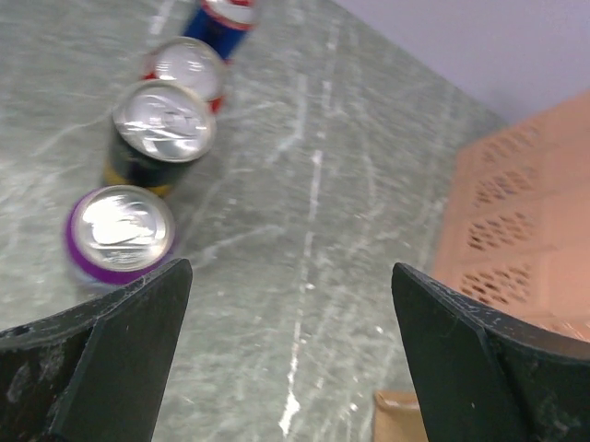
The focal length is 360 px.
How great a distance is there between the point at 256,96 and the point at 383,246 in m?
0.25

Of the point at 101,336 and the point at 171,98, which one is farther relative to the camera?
the point at 171,98

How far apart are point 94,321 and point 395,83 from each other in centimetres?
60.1

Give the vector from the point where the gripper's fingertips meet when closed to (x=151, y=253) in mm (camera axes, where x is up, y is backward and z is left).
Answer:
(0, -72, 89)

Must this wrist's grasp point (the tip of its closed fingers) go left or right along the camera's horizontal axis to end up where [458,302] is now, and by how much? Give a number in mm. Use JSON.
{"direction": "right", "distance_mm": 44}

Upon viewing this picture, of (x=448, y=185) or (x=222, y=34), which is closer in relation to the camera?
(x=222, y=34)

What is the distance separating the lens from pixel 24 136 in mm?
300

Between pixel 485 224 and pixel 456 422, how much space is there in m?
0.46

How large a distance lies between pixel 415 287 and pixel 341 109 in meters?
0.43

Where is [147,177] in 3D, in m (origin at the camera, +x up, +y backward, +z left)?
(0.029, -0.229, 0.093)

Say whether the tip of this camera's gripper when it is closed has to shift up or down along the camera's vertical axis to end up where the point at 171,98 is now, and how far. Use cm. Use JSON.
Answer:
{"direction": "up", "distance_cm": 9.5}

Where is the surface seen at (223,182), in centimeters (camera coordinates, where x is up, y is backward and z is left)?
(4.3, -38.6, 7.5)

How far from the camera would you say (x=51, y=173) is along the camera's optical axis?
0.998ft

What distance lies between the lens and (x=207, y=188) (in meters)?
0.38

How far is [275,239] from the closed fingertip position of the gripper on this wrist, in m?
0.25

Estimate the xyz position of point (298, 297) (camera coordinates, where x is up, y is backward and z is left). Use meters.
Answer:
(-0.082, -0.398, -0.005)

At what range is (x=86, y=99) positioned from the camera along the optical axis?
1.093ft

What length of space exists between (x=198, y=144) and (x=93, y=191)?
69mm

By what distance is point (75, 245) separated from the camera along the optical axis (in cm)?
20.5

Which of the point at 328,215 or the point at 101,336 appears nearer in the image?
the point at 101,336

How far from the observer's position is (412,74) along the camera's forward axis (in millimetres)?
619

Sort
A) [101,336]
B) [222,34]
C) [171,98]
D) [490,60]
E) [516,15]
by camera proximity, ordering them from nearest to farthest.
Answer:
1. [101,336]
2. [171,98]
3. [222,34]
4. [516,15]
5. [490,60]

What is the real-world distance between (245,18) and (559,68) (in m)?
0.62

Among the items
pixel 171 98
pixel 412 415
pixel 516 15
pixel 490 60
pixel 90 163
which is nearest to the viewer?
pixel 171 98

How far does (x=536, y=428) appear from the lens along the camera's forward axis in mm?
63

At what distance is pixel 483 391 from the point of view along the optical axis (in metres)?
0.08

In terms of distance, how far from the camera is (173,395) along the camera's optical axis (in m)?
0.31
